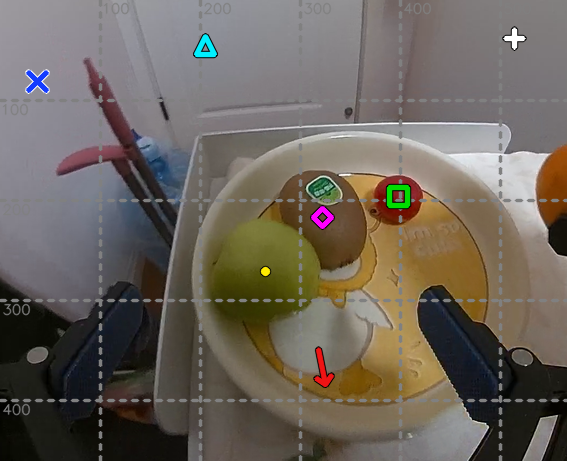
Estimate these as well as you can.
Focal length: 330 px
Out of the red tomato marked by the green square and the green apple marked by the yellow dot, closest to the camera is the green apple.
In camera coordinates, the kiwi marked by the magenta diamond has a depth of 17.7 cm.
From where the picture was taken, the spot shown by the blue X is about 50.1 cm away.
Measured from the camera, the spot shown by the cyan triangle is 93.9 cm away.
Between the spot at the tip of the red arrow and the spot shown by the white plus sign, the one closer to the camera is the spot at the tip of the red arrow.
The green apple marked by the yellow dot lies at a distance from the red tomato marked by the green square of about 10.3 cm.
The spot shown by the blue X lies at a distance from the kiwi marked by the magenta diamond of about 70.7 cm.
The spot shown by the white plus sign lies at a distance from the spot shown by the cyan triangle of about 91.3 cm.
